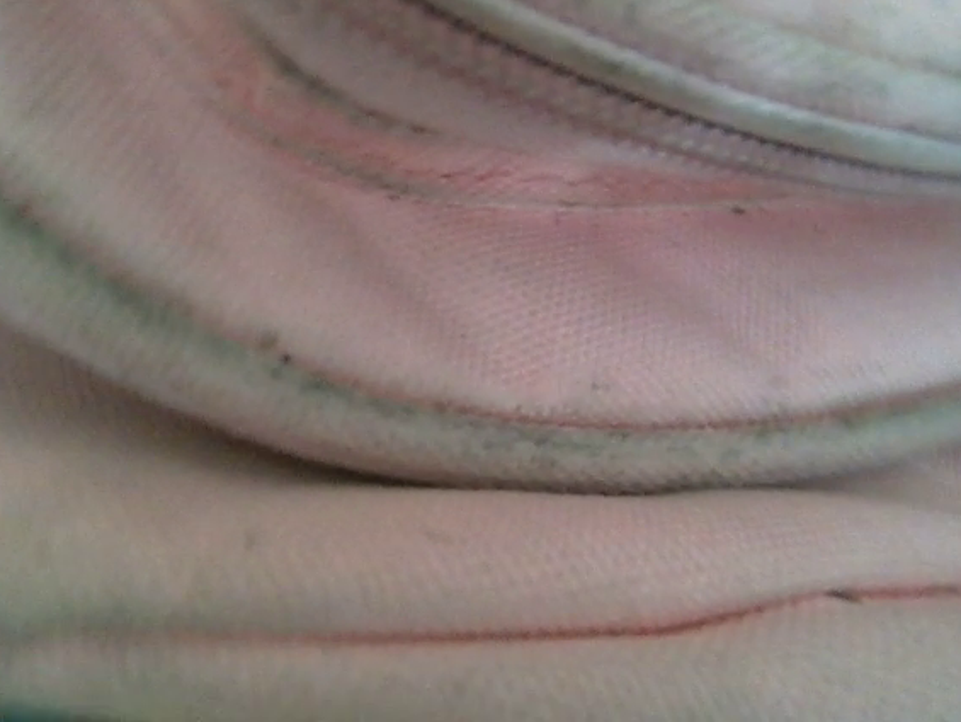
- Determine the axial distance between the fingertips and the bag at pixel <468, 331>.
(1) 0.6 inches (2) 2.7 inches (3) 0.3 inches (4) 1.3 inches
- 4
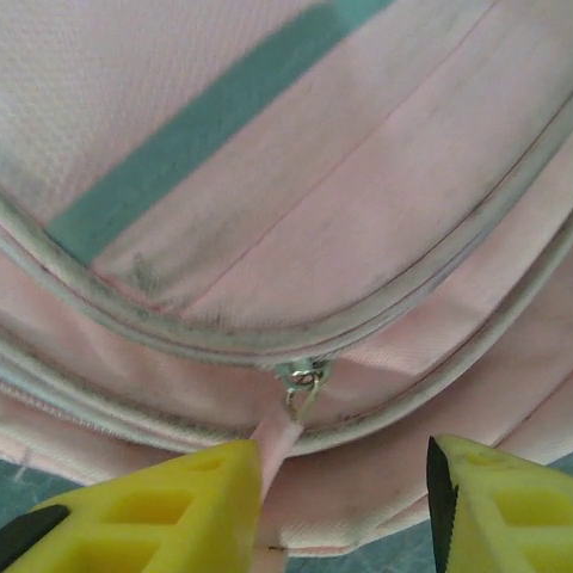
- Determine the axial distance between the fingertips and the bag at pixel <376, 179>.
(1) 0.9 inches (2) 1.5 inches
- 2
